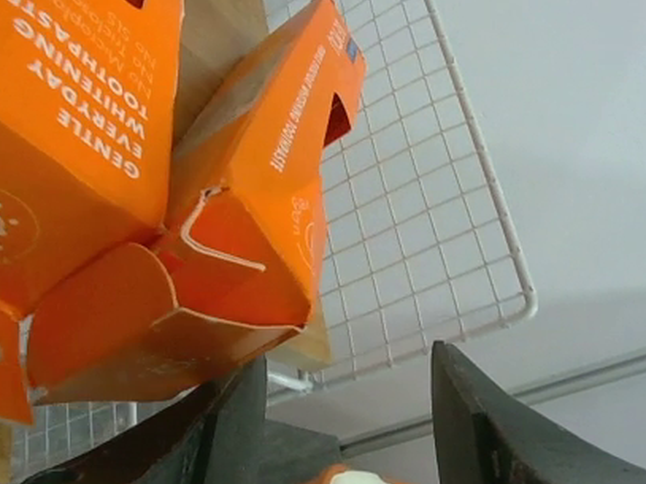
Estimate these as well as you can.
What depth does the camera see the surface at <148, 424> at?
0.096m.
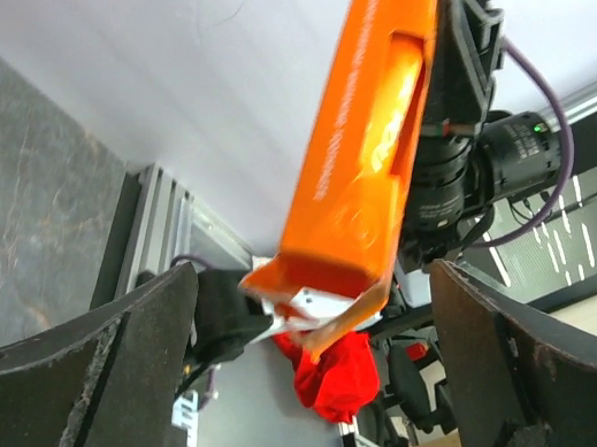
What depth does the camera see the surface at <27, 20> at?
0.529m.
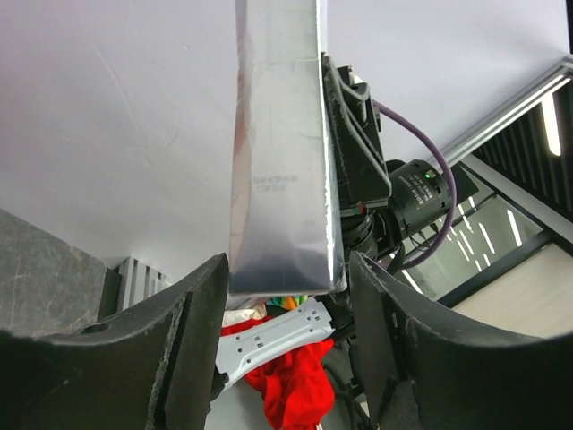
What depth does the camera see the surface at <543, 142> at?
3.473m.
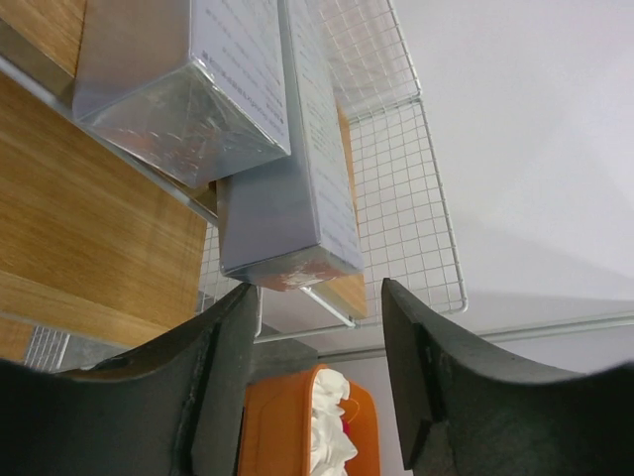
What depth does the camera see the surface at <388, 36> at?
0.298m.
